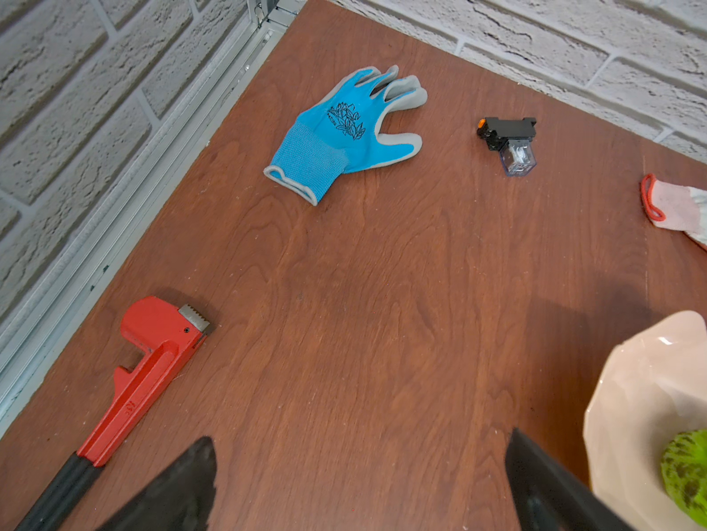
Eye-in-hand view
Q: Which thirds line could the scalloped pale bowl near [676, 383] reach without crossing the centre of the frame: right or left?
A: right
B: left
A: A
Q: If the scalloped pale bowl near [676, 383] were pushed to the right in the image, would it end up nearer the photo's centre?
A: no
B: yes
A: A
